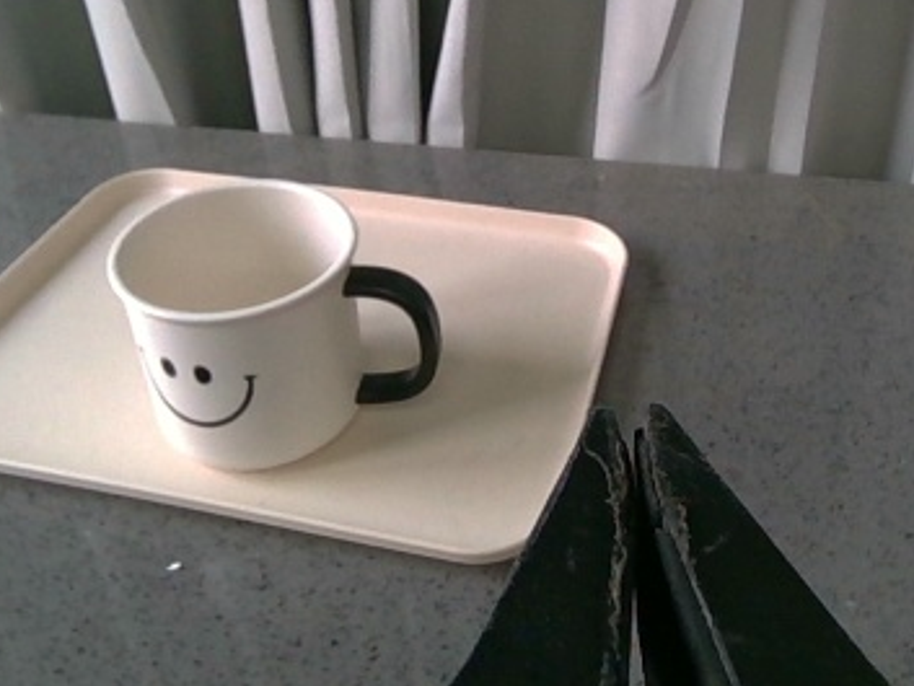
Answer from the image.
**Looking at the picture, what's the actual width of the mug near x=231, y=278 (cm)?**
That'd be about 9.2 centimetres.

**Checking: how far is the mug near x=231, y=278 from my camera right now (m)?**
0.449 metres, roughly.

